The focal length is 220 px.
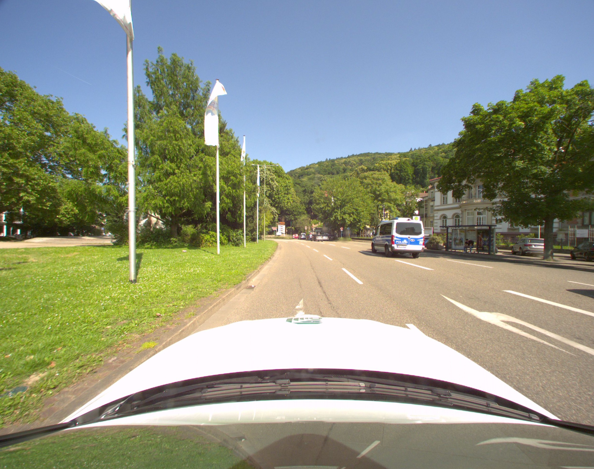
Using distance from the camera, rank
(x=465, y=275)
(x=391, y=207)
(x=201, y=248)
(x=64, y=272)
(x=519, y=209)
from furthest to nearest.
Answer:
(x=391, y=207), (x=201, y=248), (x=519, y=209), (x=465, y=275), (x=64, y=272)

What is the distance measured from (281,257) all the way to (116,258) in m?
8.04

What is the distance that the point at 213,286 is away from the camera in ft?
18.4

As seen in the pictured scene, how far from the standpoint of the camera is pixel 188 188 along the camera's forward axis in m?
15.2

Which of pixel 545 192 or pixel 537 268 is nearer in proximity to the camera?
pixel 537 268

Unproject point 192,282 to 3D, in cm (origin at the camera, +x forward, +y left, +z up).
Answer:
(597, 291, -132)

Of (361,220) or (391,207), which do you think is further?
(391,207)

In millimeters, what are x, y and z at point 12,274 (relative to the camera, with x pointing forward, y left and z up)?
(5698, 7414, -1037)

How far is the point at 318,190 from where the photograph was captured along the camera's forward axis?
5281cm

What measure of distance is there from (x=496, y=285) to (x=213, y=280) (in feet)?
26.1

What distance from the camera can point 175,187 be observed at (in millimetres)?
13969

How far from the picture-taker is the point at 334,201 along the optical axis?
49.4 metres

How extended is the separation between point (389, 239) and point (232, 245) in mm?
13666

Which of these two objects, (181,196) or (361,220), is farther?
(361,220)

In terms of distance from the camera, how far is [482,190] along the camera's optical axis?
17.5 meters

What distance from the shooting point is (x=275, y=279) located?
7468mm

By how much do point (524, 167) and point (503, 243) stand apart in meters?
22.7

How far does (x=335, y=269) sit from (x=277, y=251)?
33.4 ft

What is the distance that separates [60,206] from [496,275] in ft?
136

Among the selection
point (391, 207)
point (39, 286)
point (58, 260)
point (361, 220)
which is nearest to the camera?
point (39, 286)

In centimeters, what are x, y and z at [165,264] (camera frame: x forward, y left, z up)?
(868, 530, -121)

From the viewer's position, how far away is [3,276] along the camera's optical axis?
17.2ft

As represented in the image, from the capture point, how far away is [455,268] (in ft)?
31.7
